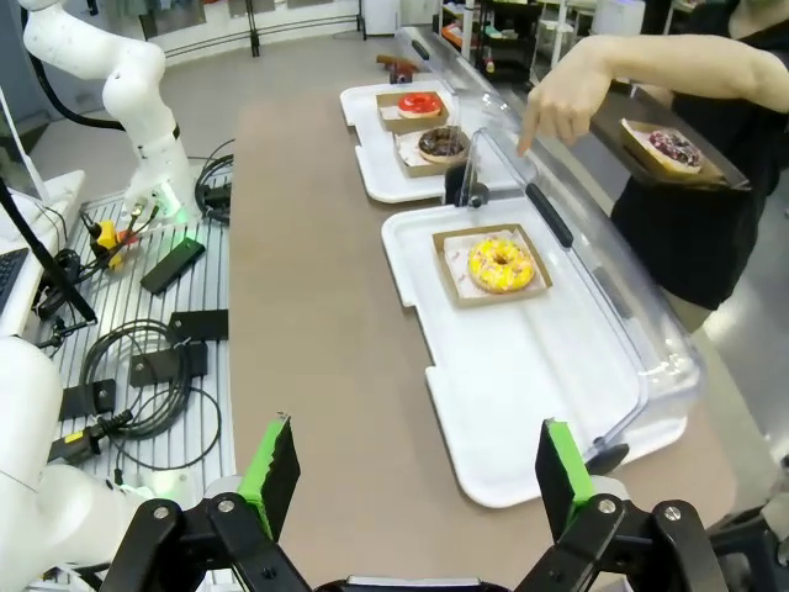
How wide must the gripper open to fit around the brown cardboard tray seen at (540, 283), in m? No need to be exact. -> Best guess: 0.15m.
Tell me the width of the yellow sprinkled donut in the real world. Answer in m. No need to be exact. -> That'd be about 0.09m.
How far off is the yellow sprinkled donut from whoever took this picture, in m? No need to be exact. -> It's roughly 0.61m from the lens.
